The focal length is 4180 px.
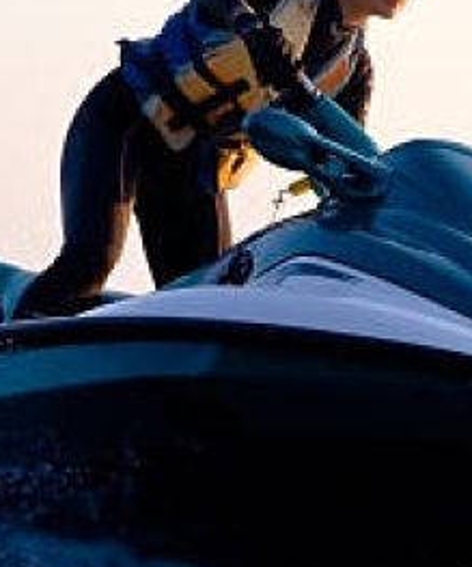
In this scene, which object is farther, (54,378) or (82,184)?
(82,184)

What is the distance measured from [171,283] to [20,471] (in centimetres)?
80

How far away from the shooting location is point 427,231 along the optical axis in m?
9.29

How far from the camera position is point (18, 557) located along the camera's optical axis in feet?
31.8

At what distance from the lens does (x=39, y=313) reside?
10421mm

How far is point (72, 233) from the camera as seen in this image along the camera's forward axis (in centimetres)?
1059

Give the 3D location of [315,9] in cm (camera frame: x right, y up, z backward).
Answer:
(20, 68, -1031)

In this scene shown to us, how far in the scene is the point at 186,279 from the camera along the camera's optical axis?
9.94 meters

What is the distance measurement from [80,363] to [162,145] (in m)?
2.01

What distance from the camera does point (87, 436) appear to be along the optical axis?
907cm

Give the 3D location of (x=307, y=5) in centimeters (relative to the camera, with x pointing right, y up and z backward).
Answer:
(17, 68, -1025)

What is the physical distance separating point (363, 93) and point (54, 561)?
6.96 ft

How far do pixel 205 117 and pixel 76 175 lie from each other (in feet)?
1.19

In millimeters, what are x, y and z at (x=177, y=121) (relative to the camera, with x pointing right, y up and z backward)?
(-149, 413, -10665)

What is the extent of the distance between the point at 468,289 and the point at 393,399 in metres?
0.49

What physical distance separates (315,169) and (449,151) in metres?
0.38

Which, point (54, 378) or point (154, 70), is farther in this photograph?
point (154, 70)

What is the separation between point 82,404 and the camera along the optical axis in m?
8.95

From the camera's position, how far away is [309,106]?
9.76 metres

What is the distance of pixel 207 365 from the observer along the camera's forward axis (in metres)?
8.73
